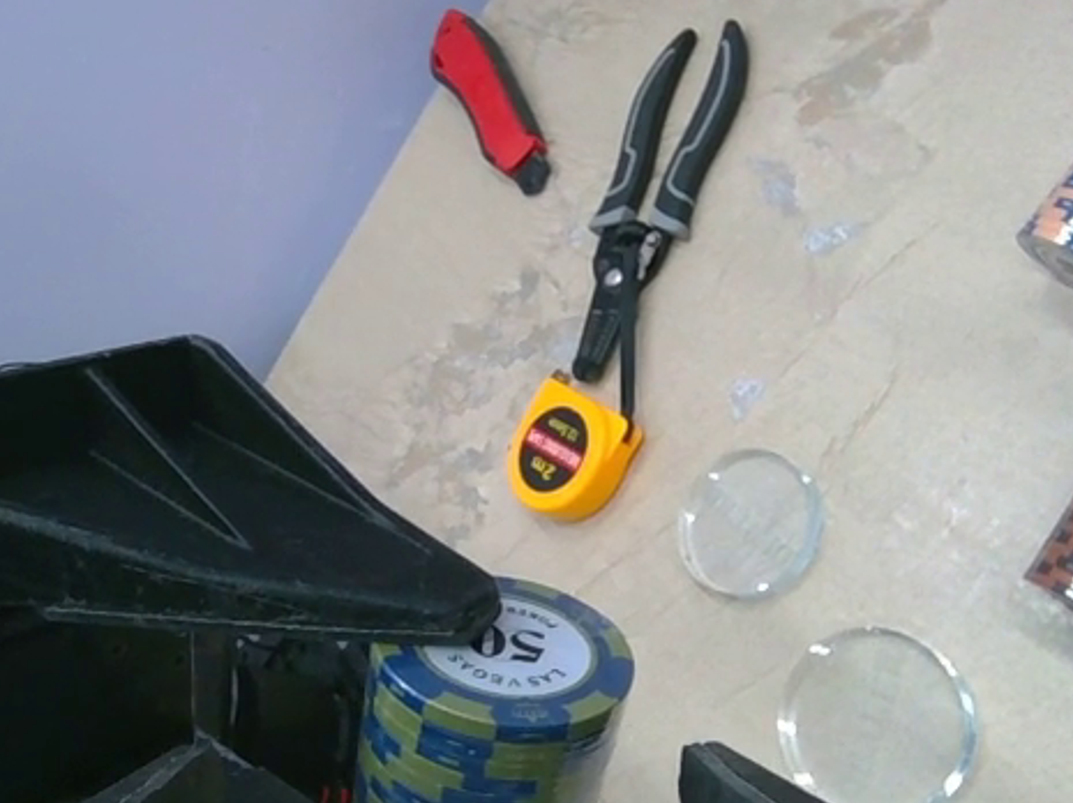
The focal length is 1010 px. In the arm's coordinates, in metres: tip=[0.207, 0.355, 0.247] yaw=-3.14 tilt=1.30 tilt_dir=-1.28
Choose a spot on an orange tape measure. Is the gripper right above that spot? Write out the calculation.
Orange tape measure: pixel (573, 444)
Going straight down, the gripper lands at: (449, 753)
Offset right in the image ≈ -0.132 m (measured parallel to the ground, though from here the point appears right of the landing spot)
Offset up in the image ≈ 0.184 m
Image right, in the arm's axes = (cos(yaw), sin(yaw)) = (cos(-3.14), sin(-3.14)) = (-1.000, -0.002)
Image up, in the arm's axes = (-sin(yaw), cos(yaw)) = (0.002, -1.000)
Move = offset right * image right + offset up * image up = -0.132 * (-1.000, -0.002) + 0.184 * (0.002, -1.000) = (0.132, -0.184) m
New position = tip + move = (0.207, 0.355) + (0.132, -0.184) = (0.339, 0.171) m
Length of the move = sqrt(0.132^2 + (-0.184)^2) = 0.226 m
Lined up (within 0.02 m)? 0.226 >= 0.02, so no
